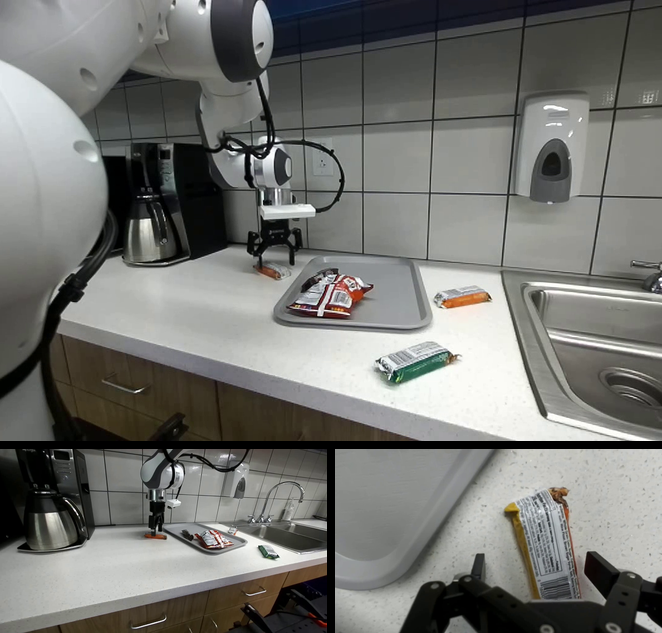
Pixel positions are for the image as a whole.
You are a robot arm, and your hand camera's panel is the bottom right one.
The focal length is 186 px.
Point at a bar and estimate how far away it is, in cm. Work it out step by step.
Location: (547, 543)
Edges: (523, 557), (571, 540)
Apparent span = √((571 − 523)² + (557 − 540)²) = 51 px
Real span ≈ 4.0 cm
Depth = focal length × real span / apparent span = 186 × 4.0 / 51 = 14.6 cm
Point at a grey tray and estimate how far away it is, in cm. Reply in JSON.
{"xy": [386, 500], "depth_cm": 14.9}
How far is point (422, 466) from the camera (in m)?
0.143
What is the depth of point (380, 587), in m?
0.158
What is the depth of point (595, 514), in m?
0.166
